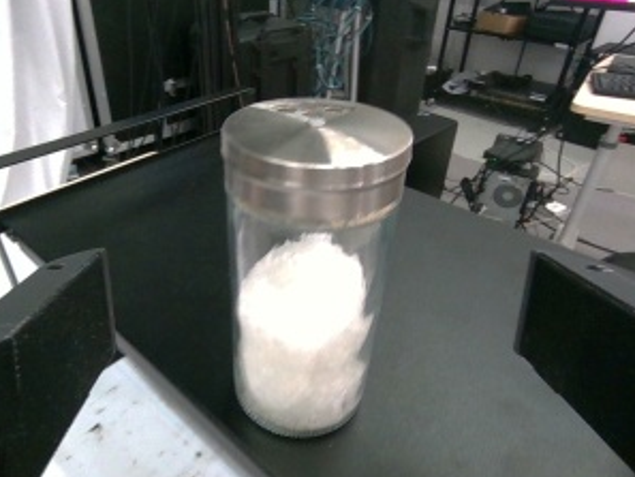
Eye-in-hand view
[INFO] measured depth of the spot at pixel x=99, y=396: 32.5 centimeters
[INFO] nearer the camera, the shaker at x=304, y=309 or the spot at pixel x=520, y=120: The shaker at x=304, y=309
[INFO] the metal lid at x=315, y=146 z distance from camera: 11.0 centimeters
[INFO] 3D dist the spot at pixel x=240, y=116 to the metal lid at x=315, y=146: 2.7 centimeters
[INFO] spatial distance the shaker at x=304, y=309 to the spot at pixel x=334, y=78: 229.1 centimeters
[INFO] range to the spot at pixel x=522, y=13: 263.3 centimeters
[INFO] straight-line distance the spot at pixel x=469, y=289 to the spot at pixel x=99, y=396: 26.8 centimeters
